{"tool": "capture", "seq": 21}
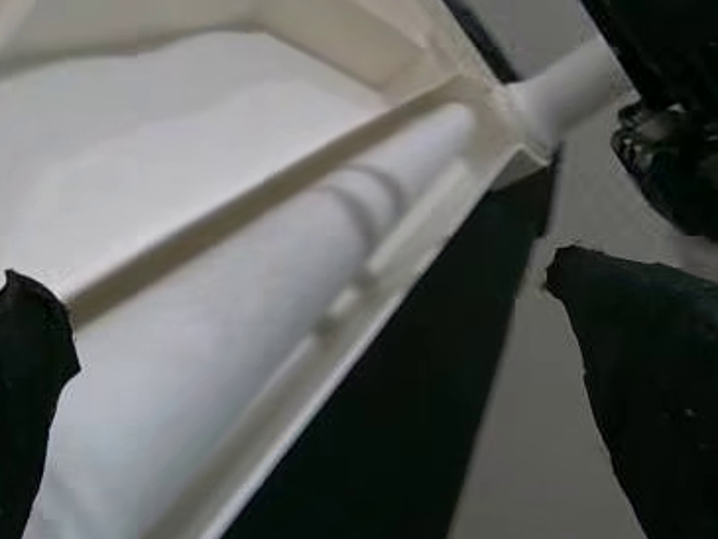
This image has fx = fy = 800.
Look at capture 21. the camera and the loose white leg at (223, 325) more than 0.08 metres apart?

Yes.

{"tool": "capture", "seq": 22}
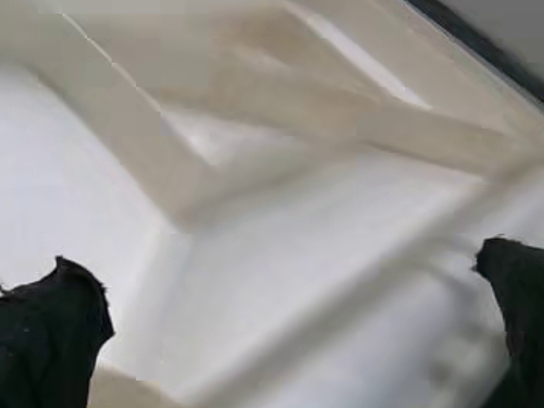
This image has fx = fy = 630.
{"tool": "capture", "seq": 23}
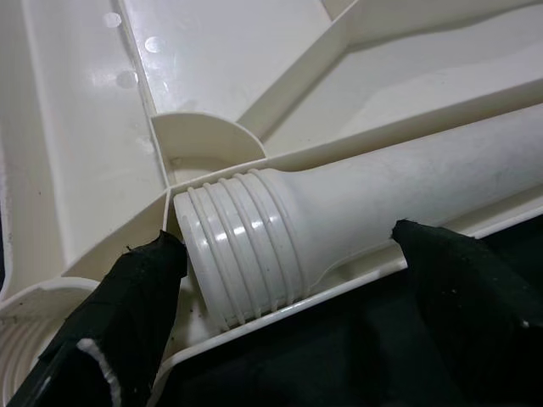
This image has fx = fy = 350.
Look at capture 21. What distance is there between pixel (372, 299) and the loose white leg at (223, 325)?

About 0.093 metres, straight-line.

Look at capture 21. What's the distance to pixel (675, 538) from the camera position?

Estimated at 0.082 metres.

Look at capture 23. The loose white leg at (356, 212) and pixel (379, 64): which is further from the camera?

I'd go with pixel (379, 64).

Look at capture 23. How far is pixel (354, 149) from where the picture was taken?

The depth is 0.134 metres.

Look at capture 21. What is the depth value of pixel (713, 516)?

0.076 metres.

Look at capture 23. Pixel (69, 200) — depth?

Around 0.151 metres.

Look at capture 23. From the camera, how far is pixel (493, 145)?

0.128 metres, roughly.

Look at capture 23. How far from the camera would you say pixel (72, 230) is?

Pixel (72, 230) sits about 0.145 metres away.

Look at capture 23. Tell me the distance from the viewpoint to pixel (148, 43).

Its depth is about 0.188 metres.

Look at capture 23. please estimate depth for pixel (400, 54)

The depth is 0.201 metres.

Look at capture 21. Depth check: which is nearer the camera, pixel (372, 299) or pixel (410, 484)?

Pixel (372, 299), I think.

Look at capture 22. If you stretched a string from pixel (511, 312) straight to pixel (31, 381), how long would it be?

Around 0.069 metres.

